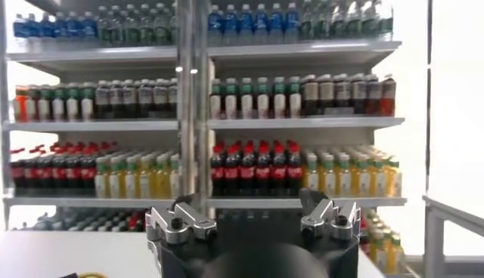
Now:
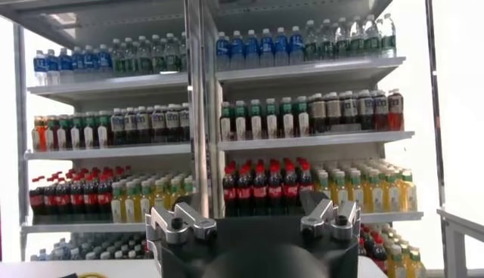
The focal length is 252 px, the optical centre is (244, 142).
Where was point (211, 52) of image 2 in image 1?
[203, 26]
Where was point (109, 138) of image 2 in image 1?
[94, 111]
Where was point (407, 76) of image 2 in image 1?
[402, 61]
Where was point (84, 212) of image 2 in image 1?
[67, 186]
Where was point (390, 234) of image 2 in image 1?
[374, 219]
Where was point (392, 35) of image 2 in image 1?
[390, 18]
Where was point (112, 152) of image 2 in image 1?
[97, 126]
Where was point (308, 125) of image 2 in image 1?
[300, 106]
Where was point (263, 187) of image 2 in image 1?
[251, 168]
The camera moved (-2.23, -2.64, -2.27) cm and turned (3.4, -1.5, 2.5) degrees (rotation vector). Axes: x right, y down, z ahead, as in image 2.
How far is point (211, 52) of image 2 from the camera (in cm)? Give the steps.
Same point in image 1: (203, 26)
Lens distortion: small
Corrected for the turn = (203, 26) rotated by (-3.4, 1.5, -2.5) degrees = (206, 46)
Shift in y = 46 - 52 = -6 px, too small to triangulate
Depth ≈ 120.4 cm
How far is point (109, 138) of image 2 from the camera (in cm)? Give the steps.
Same point in image 1: (94, 111)
Lens distortion: small
Corrected for the turn = (94, 111) rotated by (-3.4, 1.5, -2.5) degrees = (103, 133)
Shift in x = 103 - 109 = -6 px, too small to triangulate
Depth ≈ 127.7 cm
